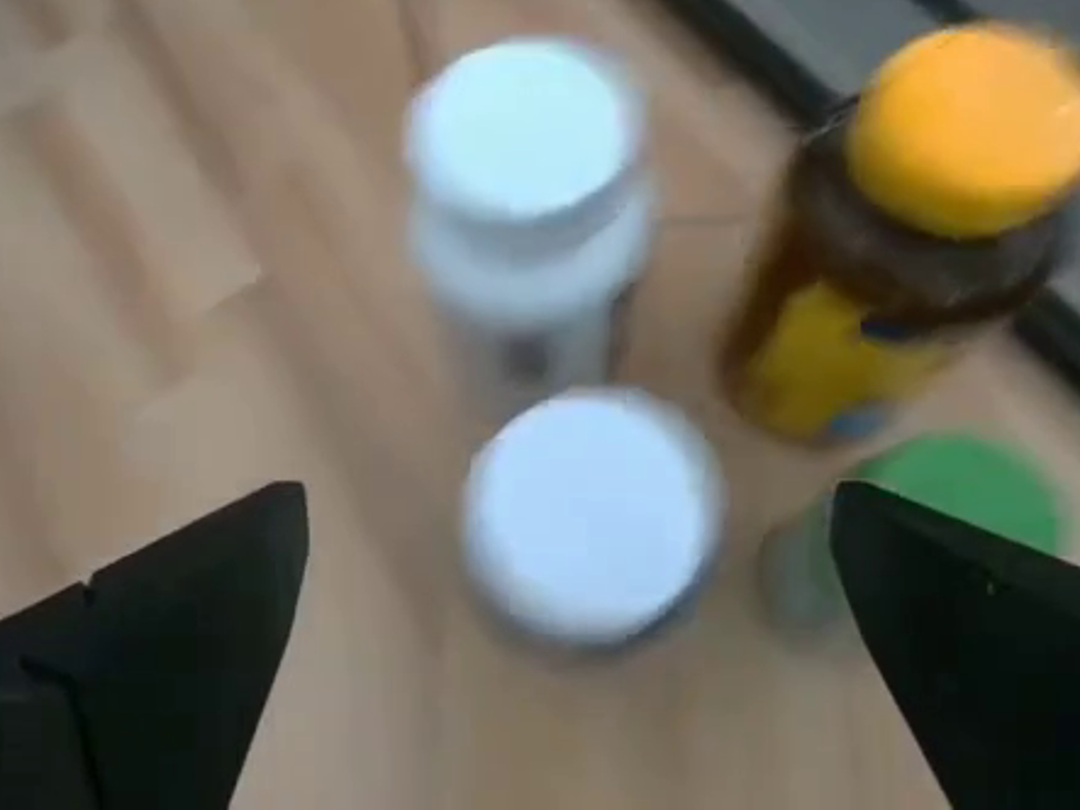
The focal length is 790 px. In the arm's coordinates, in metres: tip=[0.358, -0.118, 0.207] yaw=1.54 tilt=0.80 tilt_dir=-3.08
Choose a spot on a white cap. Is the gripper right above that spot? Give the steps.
White cap: at (593, 484)
Spot straight below the gripper: (584, 577)
Offset right in the image: about 0.002 m
Offset up in the image: about 0.018 m
Image right, in the arm's axes = (cos(yaw), sin(yaw)) = (cos(1.54), sin(1.54)) = (0.031, 1.000)
Image up, in the arm's axes = (-sin(yaw), cos(yaw)) = (-1.000, 0.031)
Move = offset right * image right + offset up * image up = 0.002 * (0.031, 1.000) + 0.018 * (-1.000, 0.031) = (-0.018, 0.003) m
Target = tip + move = (0.358, -0.118) + (-0.018, 0.003) = (0.340, -0.115) m
Distance to move = sqrt((-0.018)^2 + 0.003^2) = 0.018 m
Lined up (within 0.02 m)? 0.018 < 0.02, so yes
